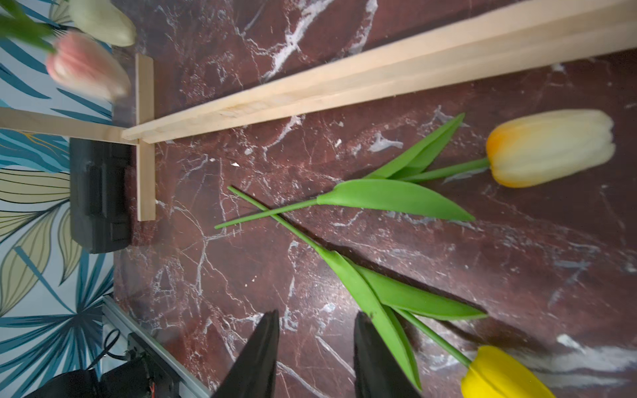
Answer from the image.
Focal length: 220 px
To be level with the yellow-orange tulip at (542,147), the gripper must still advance 4 centimeters.
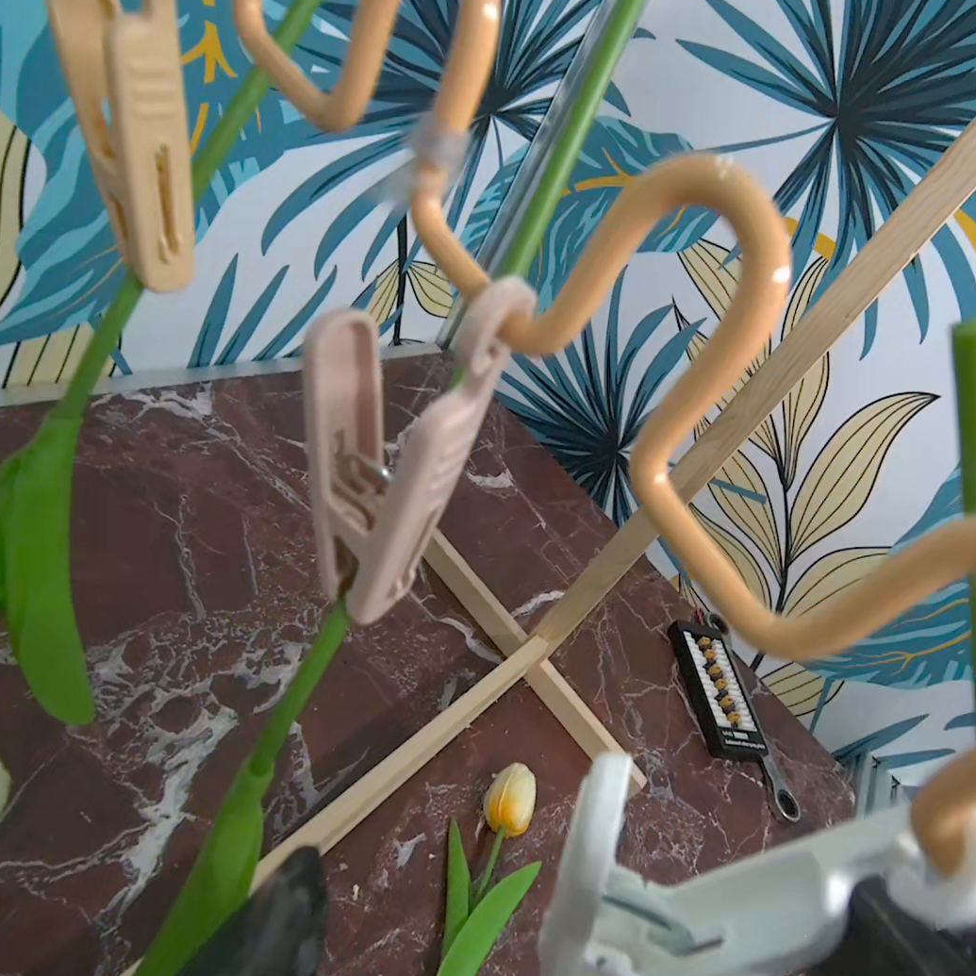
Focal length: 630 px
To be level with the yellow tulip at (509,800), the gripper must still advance 24 centimeters.
